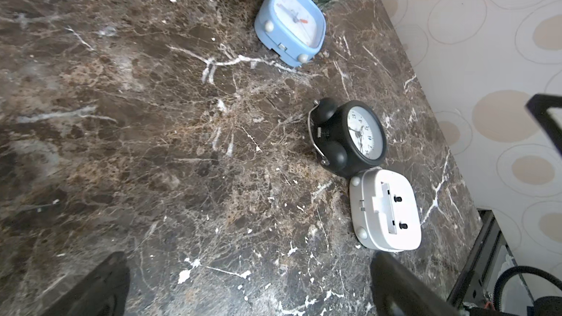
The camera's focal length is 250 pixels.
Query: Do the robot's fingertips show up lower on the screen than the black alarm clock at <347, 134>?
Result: Yes.
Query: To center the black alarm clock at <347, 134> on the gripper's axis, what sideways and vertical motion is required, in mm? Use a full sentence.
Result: To center the black alarm clock at <347, 134> on the tool axis, the gripper moves 112 mm to the right and 48 mm down.
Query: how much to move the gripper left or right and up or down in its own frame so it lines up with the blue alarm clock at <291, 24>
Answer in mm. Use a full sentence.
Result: Aligning the claw with the blue alarm clock at <291, 24> in the gripper's own frame takes 51 mm to the right and 56 mm up.
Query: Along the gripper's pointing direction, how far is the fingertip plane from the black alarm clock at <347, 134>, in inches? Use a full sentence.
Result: Along where the gripper points, the separation between its tips and the black alarm clock at <347, 134> is 7.3 in.
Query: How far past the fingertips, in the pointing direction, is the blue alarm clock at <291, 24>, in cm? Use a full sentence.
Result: The blue alarm clock at <291, 24> lies ahead of the gripper tips, along the gripper axis, by 26.4 cm.
